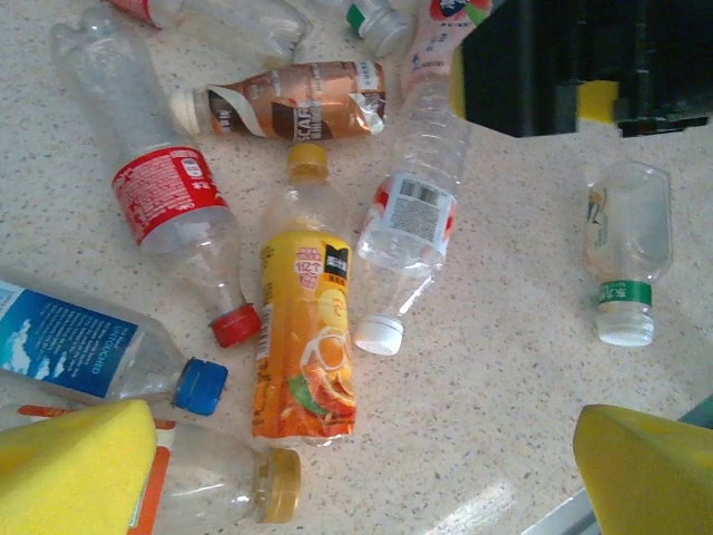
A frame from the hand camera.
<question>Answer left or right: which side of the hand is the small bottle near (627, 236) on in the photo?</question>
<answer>Right.</answer>
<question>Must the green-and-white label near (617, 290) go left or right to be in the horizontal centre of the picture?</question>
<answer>Left.</answer>
